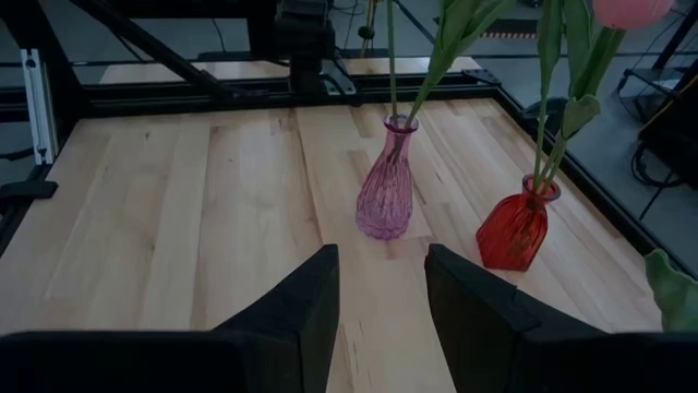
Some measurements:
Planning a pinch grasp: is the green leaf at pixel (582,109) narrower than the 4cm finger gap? yes
